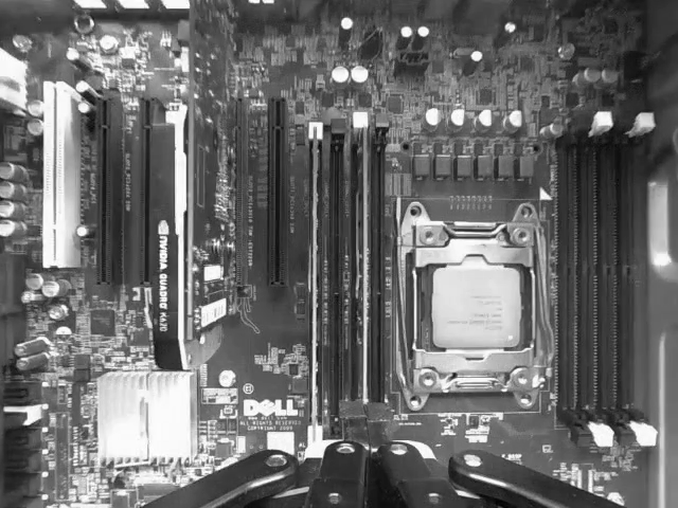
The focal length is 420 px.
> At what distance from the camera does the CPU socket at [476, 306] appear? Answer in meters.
0.203
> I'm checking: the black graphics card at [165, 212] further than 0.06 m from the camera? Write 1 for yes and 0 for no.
1
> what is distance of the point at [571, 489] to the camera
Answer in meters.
0.088
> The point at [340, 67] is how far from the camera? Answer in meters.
0.200
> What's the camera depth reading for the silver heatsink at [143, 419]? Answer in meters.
0.195
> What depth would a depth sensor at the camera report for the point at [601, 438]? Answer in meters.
0.194
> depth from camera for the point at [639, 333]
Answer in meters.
0.211
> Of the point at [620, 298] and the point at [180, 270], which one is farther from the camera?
point at [620, 298]
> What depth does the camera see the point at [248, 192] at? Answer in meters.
0.207
